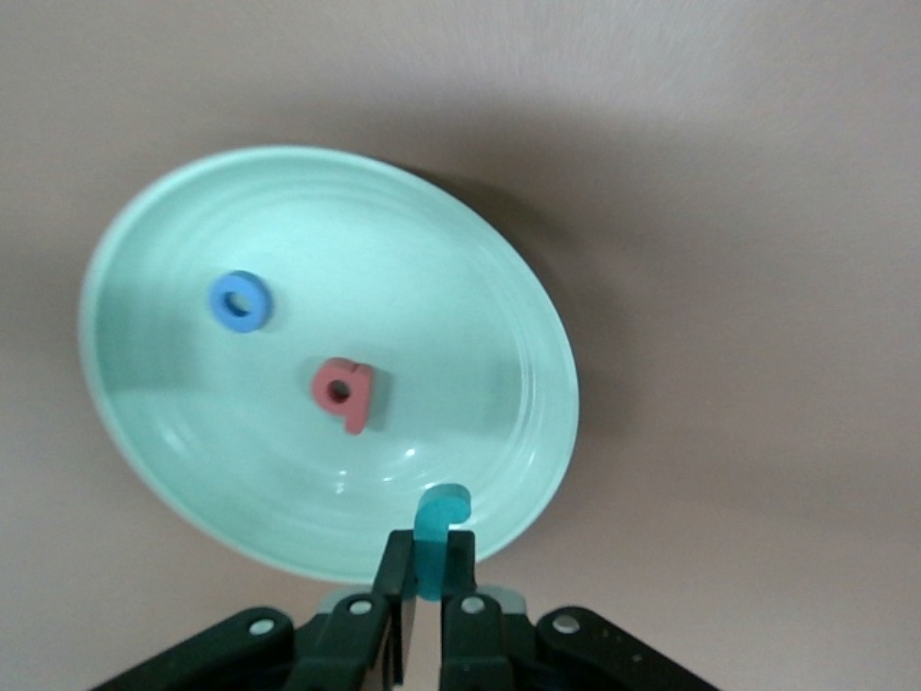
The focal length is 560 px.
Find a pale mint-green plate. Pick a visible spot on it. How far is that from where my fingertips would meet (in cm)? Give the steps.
Where the fingertips would meet: pixel (429, 562), depth ~ 16.4 cm
Pale mint-green plate: pixel (382, 272), depth ~ 21.7 cm
Ahead = object depth - fingertip depth = 21.7 - 16.4 = 5.3 cm
Right of the fingertips ~ -2.2 cm
Down from the fingertips ~ -9.3 cm
Total distance = sqrt(ahead**2 + right**2 + down**2) = sqrt(5.3**2 + (-2.2)**2 + (-9.3)**2) = 10.9 cm
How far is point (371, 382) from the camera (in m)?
0.237
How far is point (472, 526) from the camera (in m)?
0.255
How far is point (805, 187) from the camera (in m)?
0.191
